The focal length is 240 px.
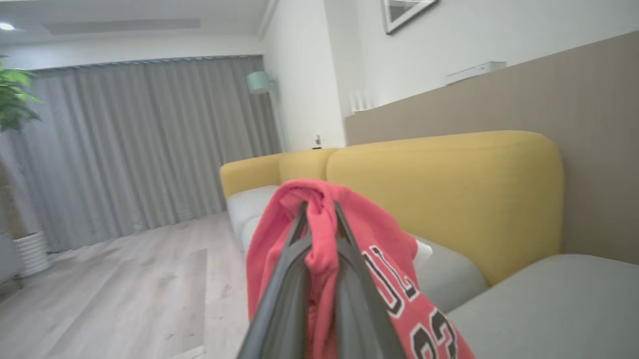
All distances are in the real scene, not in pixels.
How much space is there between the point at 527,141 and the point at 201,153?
3.38 meters

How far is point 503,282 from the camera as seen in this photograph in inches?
21.98

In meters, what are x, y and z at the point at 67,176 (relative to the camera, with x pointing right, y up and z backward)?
(-2.894, 0.162, -2.667)

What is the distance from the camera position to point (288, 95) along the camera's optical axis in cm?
281.6

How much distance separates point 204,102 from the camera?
3.19m

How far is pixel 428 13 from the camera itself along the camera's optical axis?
1.30 metres

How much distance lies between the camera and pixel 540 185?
66.6 centimetres

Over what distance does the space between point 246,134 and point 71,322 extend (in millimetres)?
2684

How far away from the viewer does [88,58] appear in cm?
260.4

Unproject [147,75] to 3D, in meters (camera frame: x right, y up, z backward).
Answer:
(-2.109, 1.414, -2.903)

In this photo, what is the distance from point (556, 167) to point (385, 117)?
90.5 centimetres

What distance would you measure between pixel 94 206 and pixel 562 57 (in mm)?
4053

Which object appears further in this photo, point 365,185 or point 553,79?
point 365,185

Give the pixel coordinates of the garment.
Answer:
[379,235]

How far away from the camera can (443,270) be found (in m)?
0.67

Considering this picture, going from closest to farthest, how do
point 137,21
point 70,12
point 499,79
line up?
point 499,79, point 70,12, point 137,21

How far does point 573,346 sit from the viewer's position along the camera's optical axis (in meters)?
0.34

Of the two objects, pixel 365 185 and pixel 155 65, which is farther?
pixel 155 65
